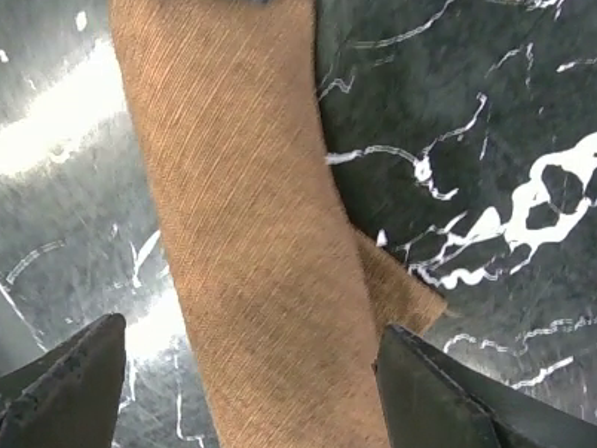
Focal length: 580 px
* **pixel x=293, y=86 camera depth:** 16.8 cm.
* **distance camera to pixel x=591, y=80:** 18.4 cm.
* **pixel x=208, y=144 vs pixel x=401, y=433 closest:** Pixel x=401, y=433.
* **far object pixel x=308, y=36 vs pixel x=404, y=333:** Pixel x=308, y=36.
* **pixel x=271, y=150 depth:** 16.2 cm.
